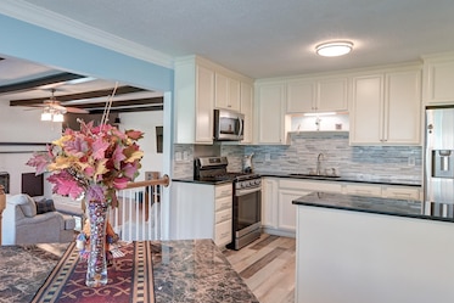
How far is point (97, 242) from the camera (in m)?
1.240
